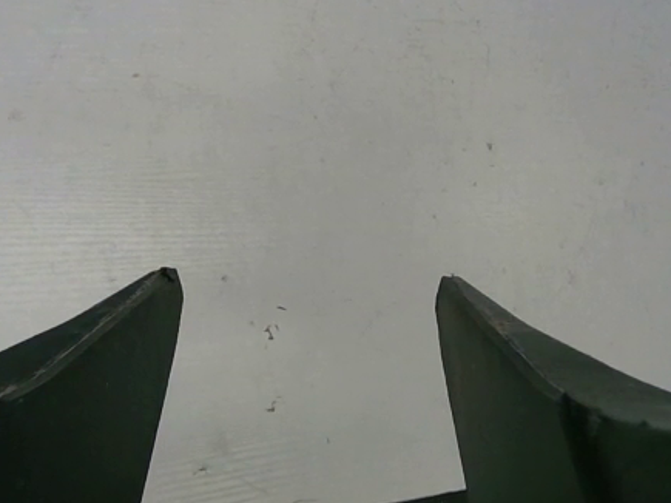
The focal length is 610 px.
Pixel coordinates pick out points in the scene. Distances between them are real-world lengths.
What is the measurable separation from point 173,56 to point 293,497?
0.274 meters

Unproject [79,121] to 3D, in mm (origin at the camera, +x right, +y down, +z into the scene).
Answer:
(-150, -76, 348)

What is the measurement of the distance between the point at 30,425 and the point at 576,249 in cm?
41.4

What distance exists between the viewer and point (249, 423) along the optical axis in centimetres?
35.5

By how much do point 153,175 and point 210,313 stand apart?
0.089 meters

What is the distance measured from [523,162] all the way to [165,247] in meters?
0.253

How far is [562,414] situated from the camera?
7.2 centimetres

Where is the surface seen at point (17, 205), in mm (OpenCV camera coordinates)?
(-177, -25, 333)

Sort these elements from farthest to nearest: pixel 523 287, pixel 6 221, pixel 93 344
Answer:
pixel 523 287, pixel 6 221, pixel 93 344

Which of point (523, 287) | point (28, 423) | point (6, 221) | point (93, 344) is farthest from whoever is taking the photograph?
point (523, 287)

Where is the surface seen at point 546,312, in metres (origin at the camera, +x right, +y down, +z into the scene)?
(0.145, 0.041, 0.420)

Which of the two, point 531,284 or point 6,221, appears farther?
point 531,284

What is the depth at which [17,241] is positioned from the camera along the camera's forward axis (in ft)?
1.085

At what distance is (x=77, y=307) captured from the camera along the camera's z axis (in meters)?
0.336

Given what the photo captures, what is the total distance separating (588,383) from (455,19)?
15.63 inches

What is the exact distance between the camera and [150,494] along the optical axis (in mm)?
335

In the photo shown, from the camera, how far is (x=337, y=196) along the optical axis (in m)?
0.387

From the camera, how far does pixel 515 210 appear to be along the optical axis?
424 mm

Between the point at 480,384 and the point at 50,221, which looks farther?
the point at 50,221

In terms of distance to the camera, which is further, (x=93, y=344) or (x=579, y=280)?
(x=579, y=280)

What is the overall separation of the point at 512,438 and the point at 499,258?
33.7 centimetres

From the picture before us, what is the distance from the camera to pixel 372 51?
408mm

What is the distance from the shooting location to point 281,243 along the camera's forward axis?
1.224ft
